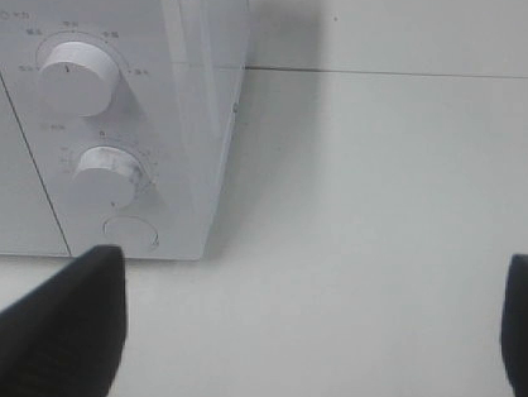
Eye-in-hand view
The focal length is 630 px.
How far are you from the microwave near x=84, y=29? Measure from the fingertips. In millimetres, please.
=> 241
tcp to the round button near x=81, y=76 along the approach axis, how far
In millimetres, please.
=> 206
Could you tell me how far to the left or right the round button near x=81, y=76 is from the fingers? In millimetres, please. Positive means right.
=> -115
